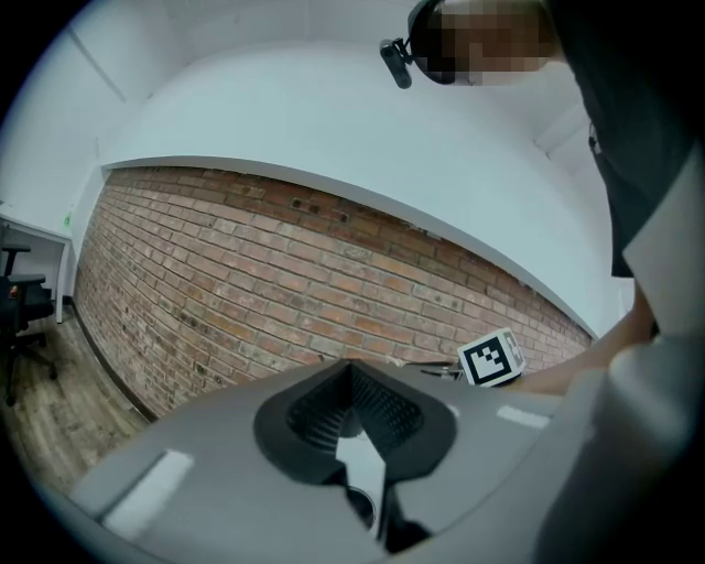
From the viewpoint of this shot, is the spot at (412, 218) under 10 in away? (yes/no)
no
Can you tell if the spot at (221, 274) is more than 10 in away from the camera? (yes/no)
yes
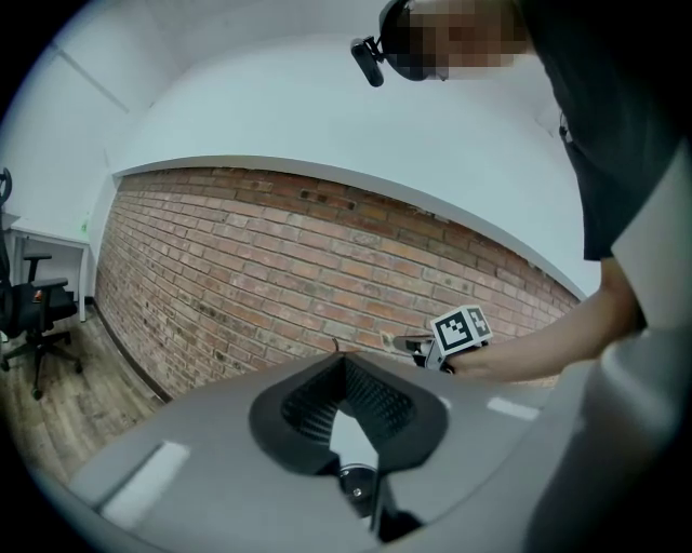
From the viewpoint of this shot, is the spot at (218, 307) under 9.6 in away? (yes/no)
no
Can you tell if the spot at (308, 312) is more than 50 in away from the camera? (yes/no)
no
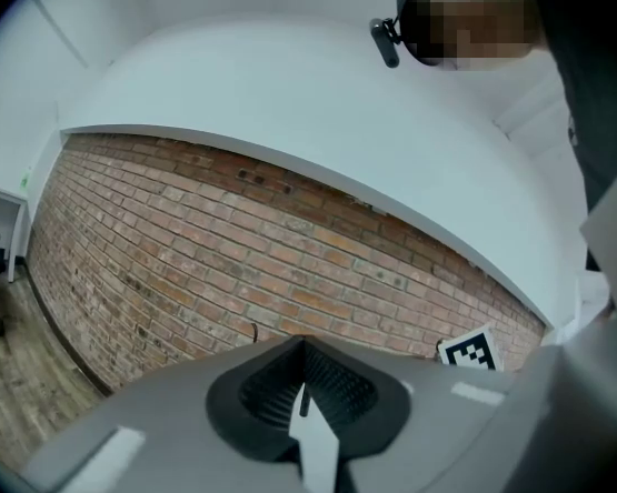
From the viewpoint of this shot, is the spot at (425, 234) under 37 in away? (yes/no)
yes
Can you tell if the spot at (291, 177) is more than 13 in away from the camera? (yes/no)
yes
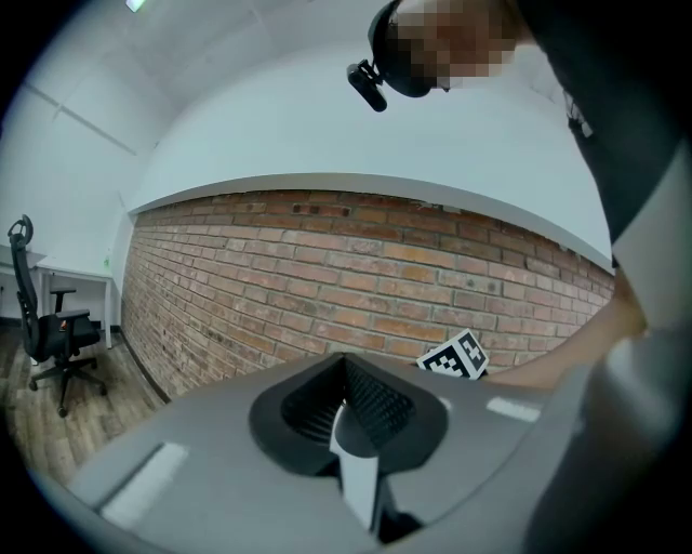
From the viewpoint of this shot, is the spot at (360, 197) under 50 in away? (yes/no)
yes
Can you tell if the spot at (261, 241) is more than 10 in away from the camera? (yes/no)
yes
